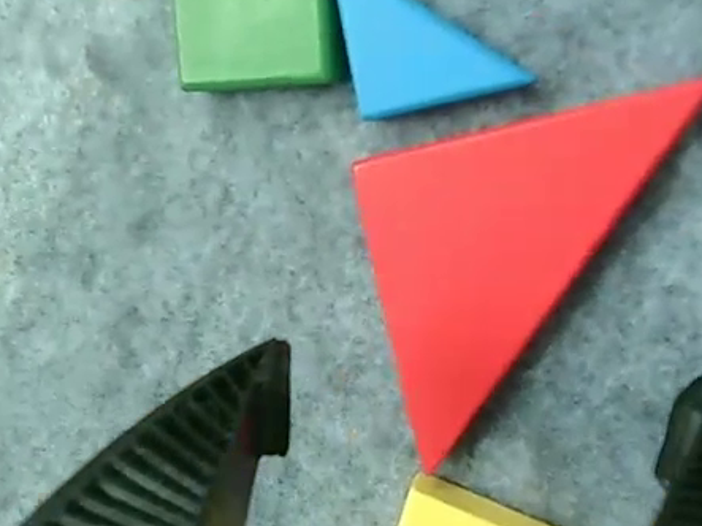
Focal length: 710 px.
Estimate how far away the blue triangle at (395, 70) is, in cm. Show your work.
Actual span ≈ 2.4 cm
Endpoints: (365, 118), (434, 11)
Span in pixels = √((434 − 365)² + (118 − 11)²) = 127 px
Distance = focal length × actual span / span in pixels = 710 × 2.4 / 127 = 13.4 cm
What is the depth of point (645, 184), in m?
0.133
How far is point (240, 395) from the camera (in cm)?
11.0
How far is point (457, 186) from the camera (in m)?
0.138
